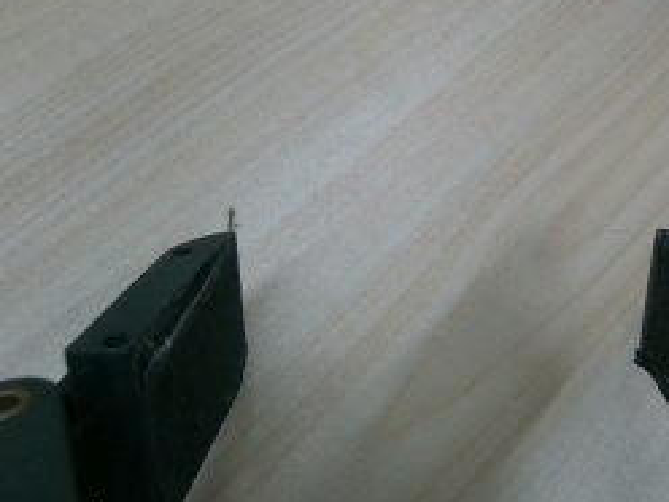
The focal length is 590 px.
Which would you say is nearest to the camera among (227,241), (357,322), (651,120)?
(227,241)

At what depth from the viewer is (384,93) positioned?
0.133 meters

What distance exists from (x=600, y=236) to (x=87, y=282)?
0.105 meters

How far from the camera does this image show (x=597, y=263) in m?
0.122

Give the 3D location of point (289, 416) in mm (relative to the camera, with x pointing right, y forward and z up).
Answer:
(-8, 108, -30)

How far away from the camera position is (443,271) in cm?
11.9

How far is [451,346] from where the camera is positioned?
0.114 metres

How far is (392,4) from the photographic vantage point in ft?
0.466

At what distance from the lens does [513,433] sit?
0.109 metres

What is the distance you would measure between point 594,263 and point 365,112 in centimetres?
6.1

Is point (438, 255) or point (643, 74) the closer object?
point (438, 255)

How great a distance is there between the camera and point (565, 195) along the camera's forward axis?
127 mm

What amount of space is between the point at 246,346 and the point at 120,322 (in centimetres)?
4.4

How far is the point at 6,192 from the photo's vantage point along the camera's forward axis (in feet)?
0.390

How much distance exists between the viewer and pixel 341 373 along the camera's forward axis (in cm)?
11.1

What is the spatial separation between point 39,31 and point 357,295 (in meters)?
0.090

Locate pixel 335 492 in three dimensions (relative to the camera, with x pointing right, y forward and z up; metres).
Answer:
(0.001, 0.104, -0.042)

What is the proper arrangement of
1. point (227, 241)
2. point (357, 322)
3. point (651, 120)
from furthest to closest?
1. point (651, 120)
2. point (357, 322)
3. point (227, 241)

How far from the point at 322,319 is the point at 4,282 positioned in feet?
0.189

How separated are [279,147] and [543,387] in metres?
0.073

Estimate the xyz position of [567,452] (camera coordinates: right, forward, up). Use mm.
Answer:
(44, 109, -38)
